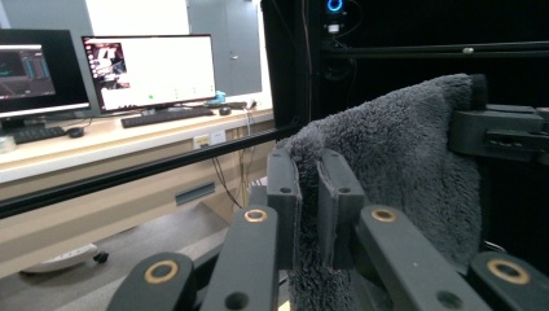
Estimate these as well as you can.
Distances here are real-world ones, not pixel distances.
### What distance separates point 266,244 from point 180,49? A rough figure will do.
162 cm

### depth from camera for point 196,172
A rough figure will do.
142 cm

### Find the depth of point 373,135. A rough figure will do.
16 cm

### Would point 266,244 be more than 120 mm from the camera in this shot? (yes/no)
no

